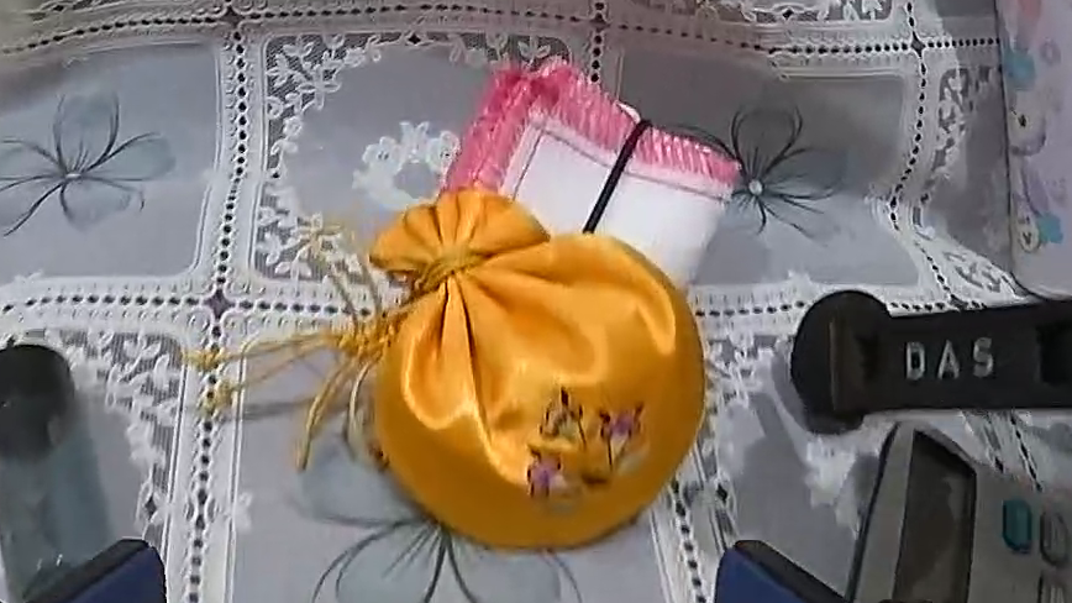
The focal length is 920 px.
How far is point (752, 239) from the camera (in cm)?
30.6
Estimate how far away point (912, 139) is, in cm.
30.8
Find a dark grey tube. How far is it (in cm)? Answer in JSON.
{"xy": [38, 460], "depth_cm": 20.3}
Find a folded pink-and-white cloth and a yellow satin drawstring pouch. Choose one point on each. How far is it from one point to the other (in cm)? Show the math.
Folded pink-and-white cloth: at (600, 176), depth ≈ 25.1 cm
Yellow satin drawstring pouch: at (529, 398), depth ≈ 20.6 cm
Gap across the image ≈ 6.3 cm
Depth gap = 25.1 − 20.6 = 4.5 cm
Straight-line distance = √(gap across the image² + depth gap²) = √(6.3² + 4.5²) = 7.7 cm
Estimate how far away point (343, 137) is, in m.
0.317
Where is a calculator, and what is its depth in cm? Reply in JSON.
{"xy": [1008, 534], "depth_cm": 21.6}
